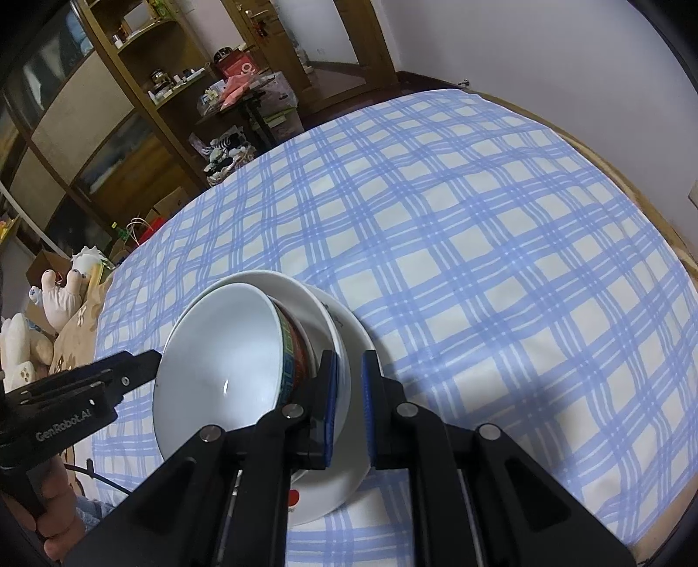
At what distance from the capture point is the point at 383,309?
19.9 centimetres

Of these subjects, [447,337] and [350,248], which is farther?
[350,248]

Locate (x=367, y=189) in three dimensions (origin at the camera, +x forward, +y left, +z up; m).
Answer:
(0.277, -0.021, 0.108)

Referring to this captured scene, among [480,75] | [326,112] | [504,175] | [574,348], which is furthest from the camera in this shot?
[326,112]

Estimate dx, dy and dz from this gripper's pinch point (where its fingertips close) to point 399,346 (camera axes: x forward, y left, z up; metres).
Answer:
(0.052, -0.035, -0.003)

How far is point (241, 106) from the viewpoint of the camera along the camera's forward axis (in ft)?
3.916

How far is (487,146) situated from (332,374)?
0.311 metres

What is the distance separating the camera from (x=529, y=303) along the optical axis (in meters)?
0.161

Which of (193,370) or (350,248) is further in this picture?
(350,248)

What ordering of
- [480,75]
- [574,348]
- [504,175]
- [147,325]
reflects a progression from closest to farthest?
[574,348] < [504,175] < [147,325] < [480,75]

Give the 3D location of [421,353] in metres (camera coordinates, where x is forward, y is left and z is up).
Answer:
(0.174, -0.049, -0.043)

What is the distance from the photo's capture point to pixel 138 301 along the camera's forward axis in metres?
0.360

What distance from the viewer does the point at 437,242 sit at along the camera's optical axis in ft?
0.698

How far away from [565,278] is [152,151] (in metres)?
1.630

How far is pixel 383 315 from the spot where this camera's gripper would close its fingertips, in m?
0.073

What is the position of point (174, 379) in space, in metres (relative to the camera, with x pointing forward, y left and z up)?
(0.142, 0.113, -0.058)

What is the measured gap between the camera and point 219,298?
0.480 feet

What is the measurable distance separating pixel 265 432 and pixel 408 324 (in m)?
0.139

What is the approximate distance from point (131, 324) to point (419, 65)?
2071 mm

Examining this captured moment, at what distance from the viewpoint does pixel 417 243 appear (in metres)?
0.218

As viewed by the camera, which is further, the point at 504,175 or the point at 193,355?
the point at 504,175

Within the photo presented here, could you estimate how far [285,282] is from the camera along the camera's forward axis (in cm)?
15.2

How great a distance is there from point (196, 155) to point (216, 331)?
1451mm

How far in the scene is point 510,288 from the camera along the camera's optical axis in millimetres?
173

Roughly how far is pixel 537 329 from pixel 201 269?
358 millimetres

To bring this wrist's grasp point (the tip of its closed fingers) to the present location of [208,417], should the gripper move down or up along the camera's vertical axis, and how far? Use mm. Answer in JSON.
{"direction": "down", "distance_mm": 46}

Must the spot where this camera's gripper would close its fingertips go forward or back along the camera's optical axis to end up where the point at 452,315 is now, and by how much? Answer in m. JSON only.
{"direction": "forward", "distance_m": 0.050}
